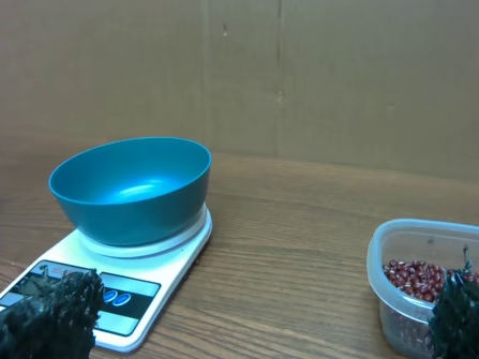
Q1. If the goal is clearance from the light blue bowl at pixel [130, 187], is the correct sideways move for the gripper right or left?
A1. right

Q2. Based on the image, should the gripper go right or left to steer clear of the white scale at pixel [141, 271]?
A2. right

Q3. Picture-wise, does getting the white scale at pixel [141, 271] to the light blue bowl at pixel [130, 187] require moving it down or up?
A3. up

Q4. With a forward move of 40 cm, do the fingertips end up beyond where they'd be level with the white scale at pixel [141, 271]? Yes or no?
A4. yes

